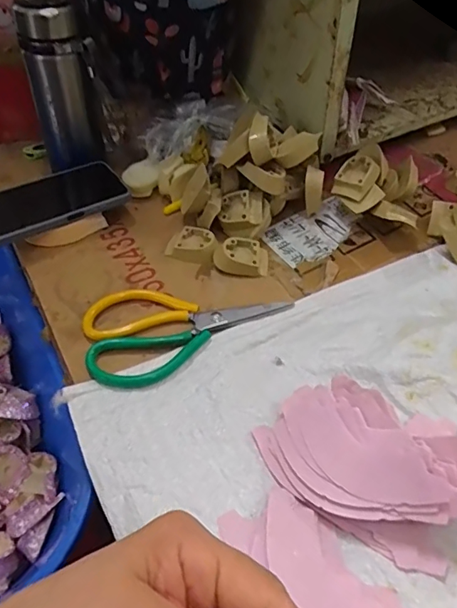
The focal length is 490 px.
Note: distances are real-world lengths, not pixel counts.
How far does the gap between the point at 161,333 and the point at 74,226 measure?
0.550 ft

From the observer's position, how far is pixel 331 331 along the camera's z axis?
0.470 metres

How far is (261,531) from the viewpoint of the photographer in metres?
0.355

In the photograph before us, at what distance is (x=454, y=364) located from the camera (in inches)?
17.00

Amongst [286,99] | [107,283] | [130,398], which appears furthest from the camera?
[286,99]

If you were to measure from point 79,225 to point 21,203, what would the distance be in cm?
12.0

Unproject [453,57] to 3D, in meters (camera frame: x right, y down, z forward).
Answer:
(0.329, -0.362, 0.700)

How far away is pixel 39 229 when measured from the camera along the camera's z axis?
20.05 inches

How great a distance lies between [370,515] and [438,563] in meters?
0.056

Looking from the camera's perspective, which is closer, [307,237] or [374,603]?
[374,603]

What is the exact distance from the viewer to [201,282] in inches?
20.14

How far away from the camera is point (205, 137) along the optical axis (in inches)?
23.80

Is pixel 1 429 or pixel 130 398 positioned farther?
pixel 1 429

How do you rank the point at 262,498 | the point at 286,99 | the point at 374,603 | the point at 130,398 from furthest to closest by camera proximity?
the point at 286,99 → the point at 130,398 → the point at 262,498 → the point at 374,603

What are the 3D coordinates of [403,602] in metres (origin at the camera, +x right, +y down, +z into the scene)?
(0.115, 0.195, 0.332)

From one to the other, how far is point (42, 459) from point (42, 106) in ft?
1.254

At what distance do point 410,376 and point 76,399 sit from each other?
0.285m

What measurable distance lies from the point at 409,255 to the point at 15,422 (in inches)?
18.03

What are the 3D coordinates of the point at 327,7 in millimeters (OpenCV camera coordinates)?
(95, -284, 457)

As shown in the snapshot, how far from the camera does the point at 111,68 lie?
594 mm

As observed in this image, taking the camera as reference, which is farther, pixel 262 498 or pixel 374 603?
pixel 262 498

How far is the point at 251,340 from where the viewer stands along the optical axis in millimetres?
467

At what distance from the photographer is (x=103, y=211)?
55.3 cm
